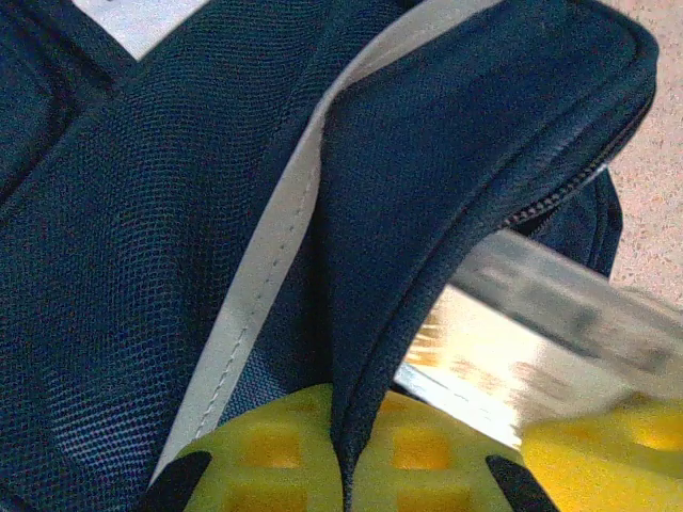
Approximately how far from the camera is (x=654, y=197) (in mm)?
303

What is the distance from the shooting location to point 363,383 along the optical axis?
6.9cm

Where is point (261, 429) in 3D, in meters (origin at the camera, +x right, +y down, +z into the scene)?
(-0.014, 0.030, 0.070)

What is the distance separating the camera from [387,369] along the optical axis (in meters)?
0.068

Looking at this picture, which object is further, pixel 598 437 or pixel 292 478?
pixel 598 437

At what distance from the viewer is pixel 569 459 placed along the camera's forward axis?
0.085 m

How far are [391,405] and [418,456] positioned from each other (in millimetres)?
12

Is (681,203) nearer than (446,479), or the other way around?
(446,479)

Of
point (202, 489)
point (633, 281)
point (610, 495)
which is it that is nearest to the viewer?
point (202, 489)

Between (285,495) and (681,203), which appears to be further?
(681,203)

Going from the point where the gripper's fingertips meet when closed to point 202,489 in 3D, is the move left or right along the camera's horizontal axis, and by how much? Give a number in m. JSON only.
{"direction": "left", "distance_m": 0.020}

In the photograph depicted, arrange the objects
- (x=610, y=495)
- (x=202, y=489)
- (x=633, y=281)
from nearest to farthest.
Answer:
(x=202, y=489), (x=610, y=495), (x=633, y=281)

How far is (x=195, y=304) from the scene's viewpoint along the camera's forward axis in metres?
0.111

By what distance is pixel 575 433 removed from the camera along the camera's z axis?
8.8 cm

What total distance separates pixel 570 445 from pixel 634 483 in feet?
0.043

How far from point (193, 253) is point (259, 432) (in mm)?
60

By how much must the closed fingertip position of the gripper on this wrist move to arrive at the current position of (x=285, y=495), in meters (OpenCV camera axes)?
(-0.009, -0.001, -0.035)

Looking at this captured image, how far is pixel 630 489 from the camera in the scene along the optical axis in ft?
0.246

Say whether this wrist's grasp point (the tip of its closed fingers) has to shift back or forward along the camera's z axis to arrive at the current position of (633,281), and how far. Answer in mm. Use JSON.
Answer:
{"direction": "forward", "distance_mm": 198}

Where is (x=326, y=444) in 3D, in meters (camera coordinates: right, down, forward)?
(-0.002, 0.030, 0.066)

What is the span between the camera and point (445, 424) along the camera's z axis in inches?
2.80

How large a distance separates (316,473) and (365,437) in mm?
11

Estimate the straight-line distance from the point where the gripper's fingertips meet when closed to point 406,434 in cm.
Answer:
2.6

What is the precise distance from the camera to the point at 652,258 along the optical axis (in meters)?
0.297

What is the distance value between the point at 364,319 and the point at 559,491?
58mm

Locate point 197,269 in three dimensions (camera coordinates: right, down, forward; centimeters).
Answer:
(-3.9, 0.4, 11.3)
